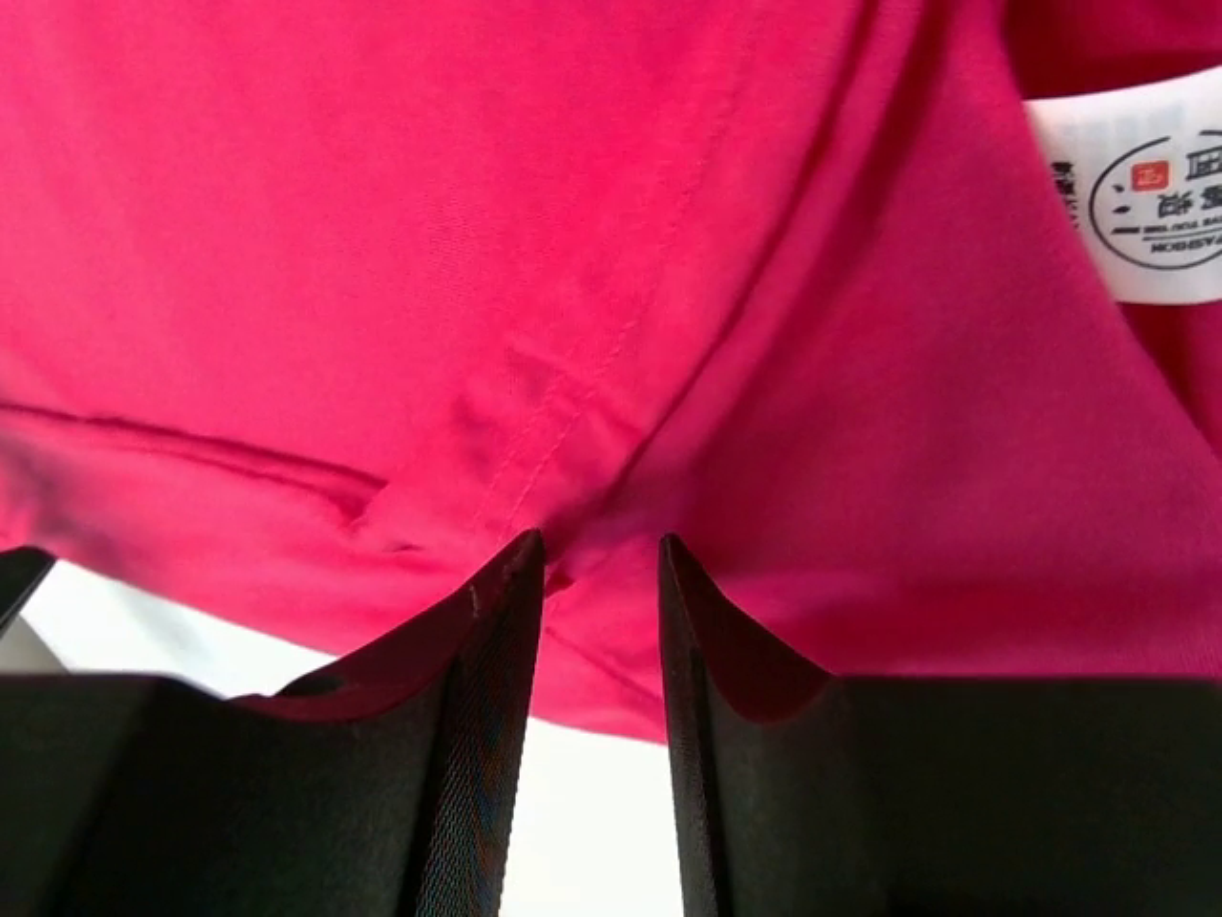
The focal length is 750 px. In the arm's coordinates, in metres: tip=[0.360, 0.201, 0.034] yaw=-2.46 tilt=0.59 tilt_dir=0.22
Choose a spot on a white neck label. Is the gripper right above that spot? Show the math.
White neck label: at (1146, 191)
Going straight down, the gripper lands at: (627, 518)
Offset right in the picture ≈ 0.069 m
Offset up in the picture ≈ 0.077 m
Picture right, in the arm's axes = (cos(yaw), sin(yaw)) = (cos(-2.46), sin(-2.46)) = (-0.777, -0.630)
Picture up, in the arm's axes = (-sin(yaw), cos(yaw)) = (0.630, -0.777)
Move = offset right × picture right + offset up × picture up = 0.069 × (-0.777, -0.630) + 0.077 × (0.630, -0.777) = (-0.005, -0.103) m
New position = tip + move = (0.360, 0.201) + (-0.005, -0.103) = (0.355, 0.098) m
Length of the move = √((-0.005)² + (-0.103)²) = 0.103 m
Lined up (within 0.02 m)? 0.103 ≥ 0.02, so no
